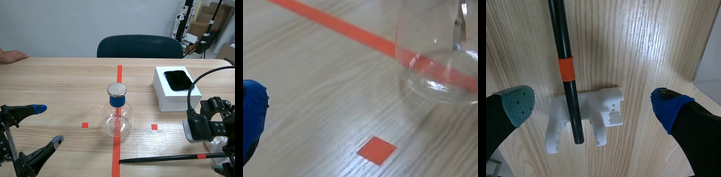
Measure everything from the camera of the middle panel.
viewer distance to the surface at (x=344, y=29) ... 36.3 cm.
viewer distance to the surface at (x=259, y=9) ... 40.8 cm.
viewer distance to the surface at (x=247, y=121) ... 10.2 cm.
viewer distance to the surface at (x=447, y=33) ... 22.6 cm.
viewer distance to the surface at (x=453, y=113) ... 25.7 cm.
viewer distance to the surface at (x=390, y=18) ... 37.3 cm.
